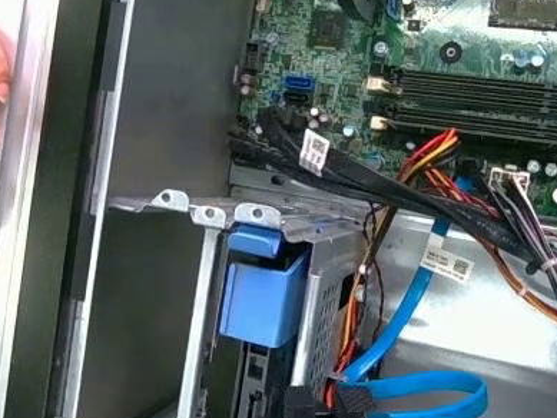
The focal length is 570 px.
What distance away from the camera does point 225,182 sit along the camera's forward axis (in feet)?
1.153

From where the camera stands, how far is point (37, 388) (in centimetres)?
20.8

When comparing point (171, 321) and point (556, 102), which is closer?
point (556, 102)

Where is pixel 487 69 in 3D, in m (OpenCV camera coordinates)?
(0.112, -0.075, 0.301)

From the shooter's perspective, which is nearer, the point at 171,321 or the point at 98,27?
the point at 98,27

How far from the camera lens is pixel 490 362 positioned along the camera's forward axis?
1.050ft

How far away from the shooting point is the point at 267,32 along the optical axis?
341 millimetres

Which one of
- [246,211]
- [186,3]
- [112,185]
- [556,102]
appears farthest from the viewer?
[556,102]

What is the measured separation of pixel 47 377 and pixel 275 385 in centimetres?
8.2

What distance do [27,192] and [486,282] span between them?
0.329m

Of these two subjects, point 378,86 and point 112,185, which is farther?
point 378,86

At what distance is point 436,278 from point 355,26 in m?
0.153

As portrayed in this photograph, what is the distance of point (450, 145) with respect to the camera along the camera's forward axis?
248 mm

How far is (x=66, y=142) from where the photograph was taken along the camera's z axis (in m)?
0.201

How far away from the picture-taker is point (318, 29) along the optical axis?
0.330m

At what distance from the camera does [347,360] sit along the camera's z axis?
271 mm

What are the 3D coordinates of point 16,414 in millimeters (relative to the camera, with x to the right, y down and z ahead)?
(-96, 76, 211)

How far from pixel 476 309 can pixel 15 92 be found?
0.362 meters

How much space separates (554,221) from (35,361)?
0.253m

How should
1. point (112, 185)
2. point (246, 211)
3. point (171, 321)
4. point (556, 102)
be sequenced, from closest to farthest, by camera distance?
point (246, 211)
point (112, 185)
point (556, 102)
point (171, 321)

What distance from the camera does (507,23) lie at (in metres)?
0.295

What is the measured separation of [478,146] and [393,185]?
7.9 cm

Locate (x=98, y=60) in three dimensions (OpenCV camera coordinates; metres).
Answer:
(-0.063, -0.052, 0.199)
